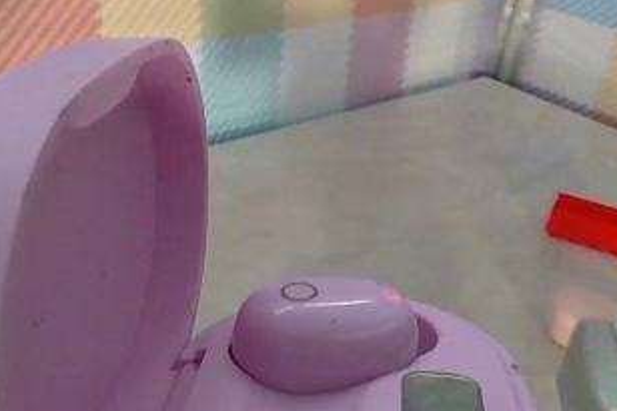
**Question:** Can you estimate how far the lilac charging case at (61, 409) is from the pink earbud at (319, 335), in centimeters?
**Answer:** 2.6 cm.

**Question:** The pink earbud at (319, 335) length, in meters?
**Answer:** 0.020 m.

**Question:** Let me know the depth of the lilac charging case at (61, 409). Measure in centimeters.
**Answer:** 7.6 cm.

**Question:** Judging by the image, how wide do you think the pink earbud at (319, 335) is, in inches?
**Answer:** 0.5 in.

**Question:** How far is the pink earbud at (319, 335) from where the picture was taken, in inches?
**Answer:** 3.2 in.

